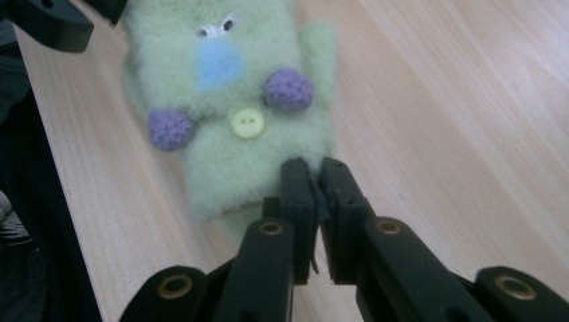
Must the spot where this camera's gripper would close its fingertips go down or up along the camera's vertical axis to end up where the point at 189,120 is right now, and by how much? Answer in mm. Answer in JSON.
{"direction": "up", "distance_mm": 18}

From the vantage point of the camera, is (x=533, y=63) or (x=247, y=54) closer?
(x=247, y=54)

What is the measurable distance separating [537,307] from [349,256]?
36 millimetres

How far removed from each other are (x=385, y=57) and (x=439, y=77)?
31 mm

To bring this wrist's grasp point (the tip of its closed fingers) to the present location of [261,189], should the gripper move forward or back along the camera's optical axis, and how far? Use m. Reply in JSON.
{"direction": "back", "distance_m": 0.026}

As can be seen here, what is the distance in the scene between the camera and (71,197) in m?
0.136

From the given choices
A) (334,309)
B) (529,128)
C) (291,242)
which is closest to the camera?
(291,242)

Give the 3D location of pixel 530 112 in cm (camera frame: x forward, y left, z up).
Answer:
(15.6, -13.3, 2.6)

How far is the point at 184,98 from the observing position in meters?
0.084

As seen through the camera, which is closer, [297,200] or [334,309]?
[297,200]

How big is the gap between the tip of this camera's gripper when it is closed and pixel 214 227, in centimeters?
5.1

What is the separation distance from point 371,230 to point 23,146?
0.279 m

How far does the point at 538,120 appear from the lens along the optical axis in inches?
6.08

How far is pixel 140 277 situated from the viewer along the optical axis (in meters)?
0.126

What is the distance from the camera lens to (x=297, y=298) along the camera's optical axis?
0.124 metres

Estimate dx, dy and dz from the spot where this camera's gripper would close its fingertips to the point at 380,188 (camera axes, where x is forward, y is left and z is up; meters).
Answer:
(0.028, -0.038, -0.007)

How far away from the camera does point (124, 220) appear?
0.133m

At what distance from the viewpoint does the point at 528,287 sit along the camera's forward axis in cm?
5.3

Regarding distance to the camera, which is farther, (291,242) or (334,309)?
(334,309)

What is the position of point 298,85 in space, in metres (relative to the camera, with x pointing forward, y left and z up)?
(0.083, -0.004, 0.022)

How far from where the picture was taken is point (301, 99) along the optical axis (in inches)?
3.35

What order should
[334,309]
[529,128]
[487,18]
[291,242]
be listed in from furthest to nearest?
1. [487,18]
2. [529,128]
3. [334,309]
4. [291,242]

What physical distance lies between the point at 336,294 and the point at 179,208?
8.0 centimetres

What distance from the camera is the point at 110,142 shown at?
0.144m

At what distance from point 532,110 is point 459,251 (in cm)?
9.0

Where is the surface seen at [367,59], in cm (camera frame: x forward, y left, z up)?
(16.4, -4.7, 5.7)

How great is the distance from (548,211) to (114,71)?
231mm
